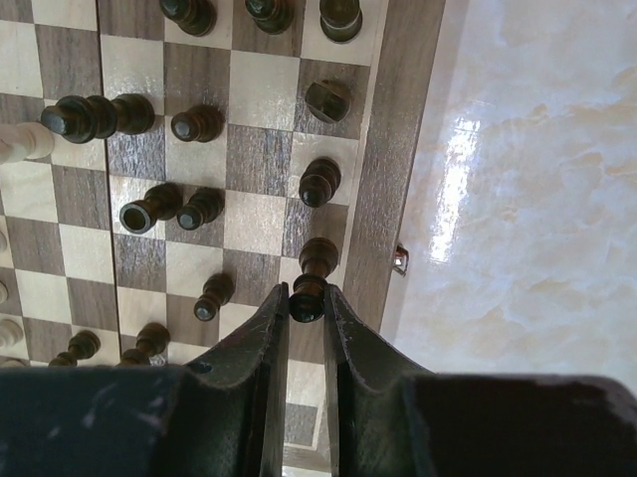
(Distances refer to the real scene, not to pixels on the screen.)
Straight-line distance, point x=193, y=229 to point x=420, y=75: 5 inches.
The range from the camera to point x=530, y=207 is 8 inches.
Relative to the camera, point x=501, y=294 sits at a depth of 9 inches.
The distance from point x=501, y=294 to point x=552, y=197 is 2 inches.
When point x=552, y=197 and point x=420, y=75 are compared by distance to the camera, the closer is point x=420, y=75.
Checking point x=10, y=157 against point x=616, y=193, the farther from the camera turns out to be point x=616, y=193.
